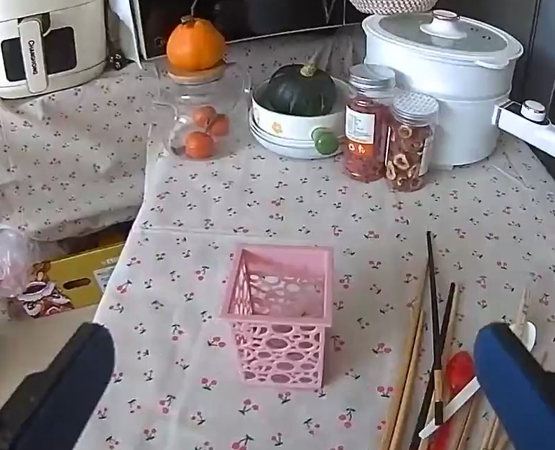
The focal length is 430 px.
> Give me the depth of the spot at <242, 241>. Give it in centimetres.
48 cm
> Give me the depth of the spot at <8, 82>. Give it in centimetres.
58 cm
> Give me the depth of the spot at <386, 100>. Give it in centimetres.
49 cm
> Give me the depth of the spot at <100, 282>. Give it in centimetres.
78 cm
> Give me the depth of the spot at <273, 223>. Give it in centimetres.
51 cm
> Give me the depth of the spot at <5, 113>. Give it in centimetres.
59 cm
